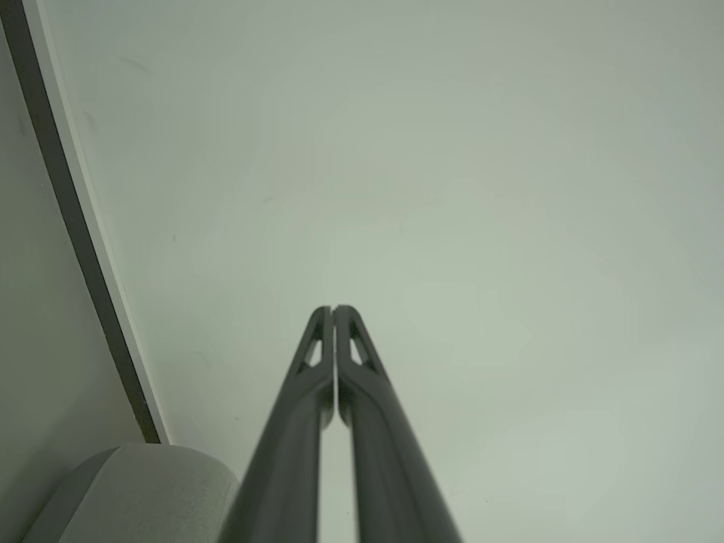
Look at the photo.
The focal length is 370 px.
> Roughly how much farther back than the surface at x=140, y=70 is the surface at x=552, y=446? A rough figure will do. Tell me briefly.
That's about 419 mm.
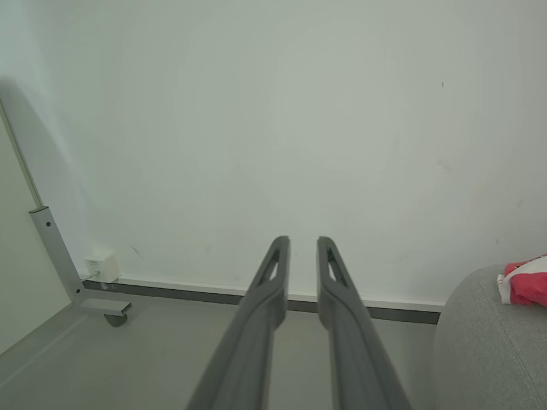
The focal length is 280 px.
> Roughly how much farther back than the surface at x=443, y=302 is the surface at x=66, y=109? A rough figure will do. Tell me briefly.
That's about 179 mm.
